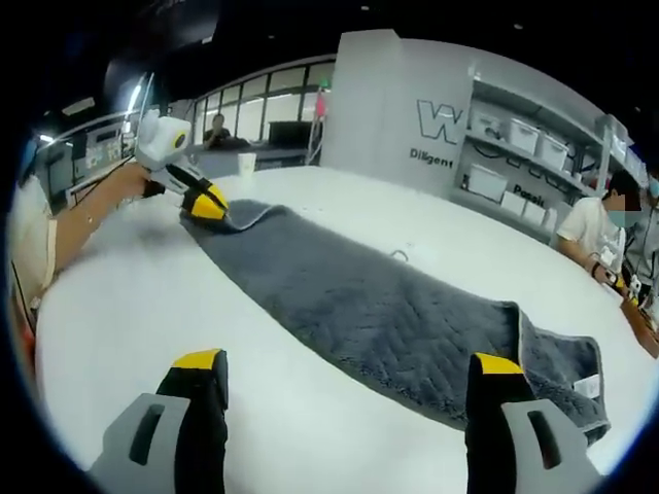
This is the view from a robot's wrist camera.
Relative to the camera, the spot at pixel column 464, row 395 sits at a depth of 4.9 inches.
The spot at pixel column 373, row 341 appears at a camera distance of 6.8 inches.
Relative to the camera, the spot at pixel column 419, row 176 sits at a depth of 92.6 inches.
